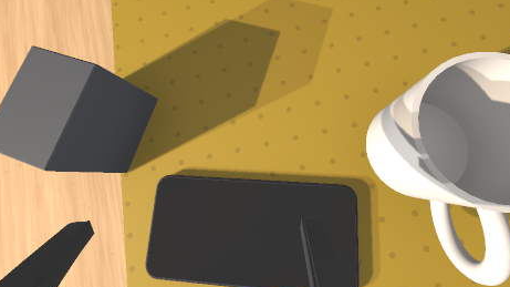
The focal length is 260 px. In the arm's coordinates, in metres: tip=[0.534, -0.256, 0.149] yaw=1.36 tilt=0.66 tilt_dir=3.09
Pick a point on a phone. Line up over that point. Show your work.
Phone: pixel (247, 231)
Spot straight below the gripper: (245, 201)
Offset right in the picture ~ 0.001 m
Offset up in the picture ~ -0.019 m
Picture right, in the arm's axes = (cos(yaw), sin(yaw)) = (cos(1.36), sin(1.36)) = (0.209, 0.978)
Picture up, in the arm's axes = (-sin(yaw), cos(yaw)) = (-0.978, 0.209)
Move = offset right * picture right + offset up * picture up = 0.001 * (0.209, 0.978) + (-0.019) * (-0.978, 0.209) = (0.019, -0.003) m
Goal = tip + move = (0.534, -0.256) + (0.019, -0.003) = (0.553, -0.259) m
Length of the move = sqrt(0.019**2 + (-0.003)**2) = 0.019 m
Lined up already (within 0.02 m)? 0.019 < 0.02, so yes
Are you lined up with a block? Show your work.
Block: pixel (70, 116)
Spot straight below the gripper: (245, 201)
Offset right in the picture ~ -0.088 m
Offset up in the picture ~ 0.051 m
Picture right, in the arm's axes = (cos(yaw), sin(yaw)) = (cos(1.36), sin(1.36)) = (0.209, 0.978)
Picture up, in the arm's axes = (-sin(yaw), cos(yaw)) = (-0.978, 0.209)
Move = offset right * picture right + offset up * picture up = -0.088 * (0.209, 0.978) + 0.051 * (-0.978, 0.209) = (-0.068, -0.075) m
Goal = tip + move = (0.534, -0.256) + (-0.068, -0.075) = (0.466, -0.331) m
Length of the move = sqrt((-0.068)**2 + (-0.075)**2) = 0.101 m
Lined up (within 0.02 m)? 0.101 >= 0.02, so no
